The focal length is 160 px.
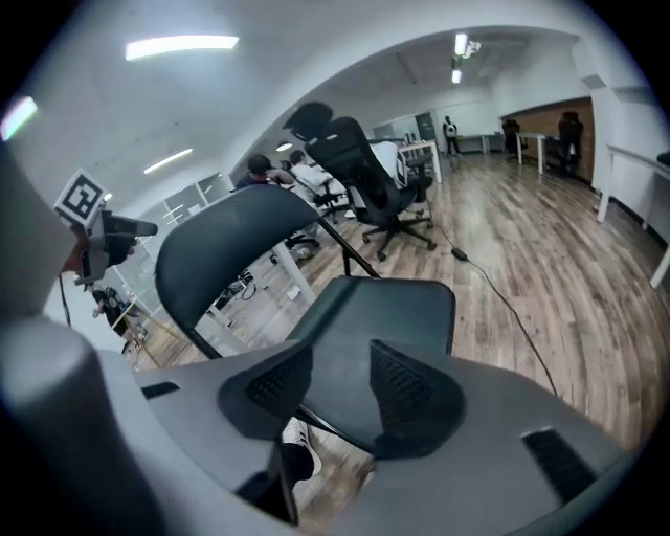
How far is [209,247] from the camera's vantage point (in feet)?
0.923

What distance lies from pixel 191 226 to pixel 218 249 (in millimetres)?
80

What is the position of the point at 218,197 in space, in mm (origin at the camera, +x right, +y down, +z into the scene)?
(-4158, -2392, 4569)

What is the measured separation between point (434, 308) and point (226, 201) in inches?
21.76

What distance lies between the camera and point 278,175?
56.53 inches

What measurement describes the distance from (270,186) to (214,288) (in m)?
0.301

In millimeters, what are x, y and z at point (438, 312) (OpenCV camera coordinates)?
(231, 108, 314)

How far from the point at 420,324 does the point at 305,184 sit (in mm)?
2307

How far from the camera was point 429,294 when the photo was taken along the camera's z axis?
361 millimetres

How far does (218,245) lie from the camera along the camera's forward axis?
29.3 centimetres

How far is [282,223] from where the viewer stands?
400 millimetres

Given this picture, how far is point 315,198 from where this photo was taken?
2268mm

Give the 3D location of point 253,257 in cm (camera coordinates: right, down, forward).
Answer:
(-20.3, -2.0, 36.4)

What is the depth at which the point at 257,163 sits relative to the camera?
1.241 metres

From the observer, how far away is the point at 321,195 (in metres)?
2.237

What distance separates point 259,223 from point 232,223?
0.063 m

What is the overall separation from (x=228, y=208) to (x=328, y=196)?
83.64 inches

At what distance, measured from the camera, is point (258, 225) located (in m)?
0.358
